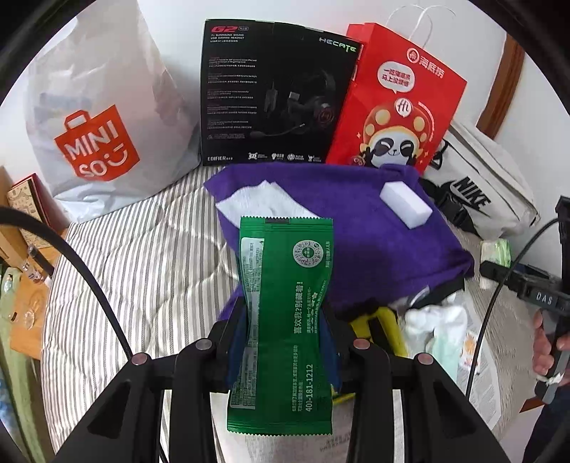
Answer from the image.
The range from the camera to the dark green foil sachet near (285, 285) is 11 centimeters.
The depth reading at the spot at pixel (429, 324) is 18 centimeters.
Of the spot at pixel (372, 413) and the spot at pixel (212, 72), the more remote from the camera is the spot at pixel (212, 72).
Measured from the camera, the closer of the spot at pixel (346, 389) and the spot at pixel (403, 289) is the spot at pixel (346, 389).
